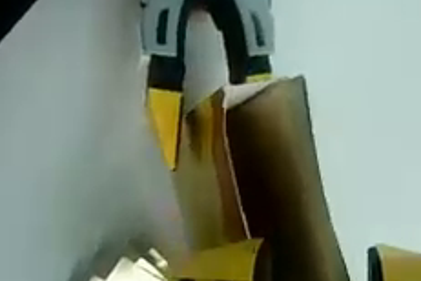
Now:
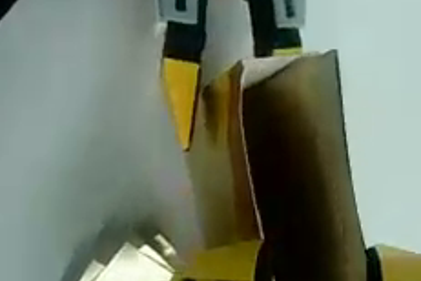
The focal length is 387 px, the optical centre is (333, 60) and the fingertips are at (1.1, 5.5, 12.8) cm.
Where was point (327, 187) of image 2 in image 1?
[302, 201]
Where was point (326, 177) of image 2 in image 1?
[301, 192]
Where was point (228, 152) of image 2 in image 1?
[215, 171]
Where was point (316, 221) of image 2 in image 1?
[294, 232]
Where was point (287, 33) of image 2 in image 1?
[258, 61]
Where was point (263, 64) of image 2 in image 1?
[238, 91]
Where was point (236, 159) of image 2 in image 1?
[222, 178]
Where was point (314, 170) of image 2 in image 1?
[290, 186]
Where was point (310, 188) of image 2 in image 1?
[287, 203]
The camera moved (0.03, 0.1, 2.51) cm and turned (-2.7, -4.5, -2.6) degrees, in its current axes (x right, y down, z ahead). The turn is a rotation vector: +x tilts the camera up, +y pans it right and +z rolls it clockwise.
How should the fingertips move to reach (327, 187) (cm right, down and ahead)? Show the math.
Match in image 1: (302, 201)
Lens distortion: small
Corrected for the turn = (302, 201) rotated by (2.7, 4.5, 2.6) degrees = (327, 179)
Shift in y = 179 - 187 = -8 px, too small to triangulate
Estimated depth ≈ 14.0 cm
Right of the camera = (x - centre x) * depth / focal length = (327 - 333) * 14.0 / 387 = -0.2 cm
Down from the camera = (y - centre y) * depth / focal length = (187 - 60) * 14.0 / 387 = 4.6 cm
Offset = (right, down, depth) - fingertips = (-0.2, 4.6, 14.0) - (1.1, 5.5, 12.8) = (-1.3, -0.9, 1.2) cm
Between the fingers? maybe
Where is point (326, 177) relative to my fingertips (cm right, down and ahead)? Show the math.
Match in image 1: (301, 192)
Lens distortion: small
Corrected for the turn = (301, 192) rotated by (2.7, 4.5, 2.6) degrees = (326, 171)
Shift in y = 171 - 177 = -6 px, too small to triangulate
Estimated depth ≈ 14.0 cm
Right of the camera ≈ -0.3 cm
Down from the camera ≈ 4.4 cm
Offset = (right, down, depth) - fingertips = (-0.3, 4.4, 14.0) - (1.1, 5.5, 12.8) = (-1.4, -1.1, 1.2) cm
Between the fingers? maybe
